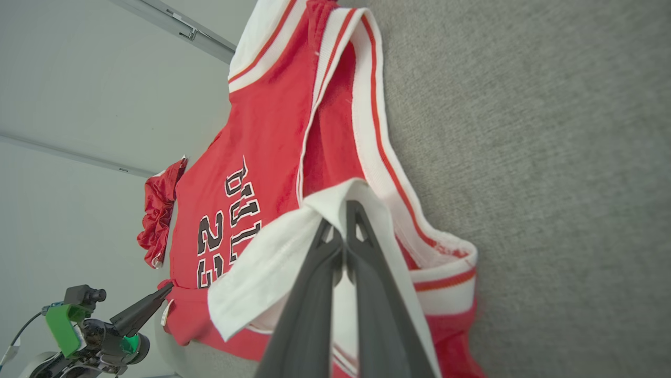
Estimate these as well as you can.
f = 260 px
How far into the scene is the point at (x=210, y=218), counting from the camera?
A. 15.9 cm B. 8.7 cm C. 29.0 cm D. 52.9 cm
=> C
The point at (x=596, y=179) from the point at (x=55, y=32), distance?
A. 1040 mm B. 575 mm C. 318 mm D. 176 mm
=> A
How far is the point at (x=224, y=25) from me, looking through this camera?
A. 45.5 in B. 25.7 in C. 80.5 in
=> B
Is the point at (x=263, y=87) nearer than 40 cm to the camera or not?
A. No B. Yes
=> B
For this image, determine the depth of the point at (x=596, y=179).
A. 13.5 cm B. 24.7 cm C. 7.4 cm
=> C
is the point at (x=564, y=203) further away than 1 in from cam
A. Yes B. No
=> A
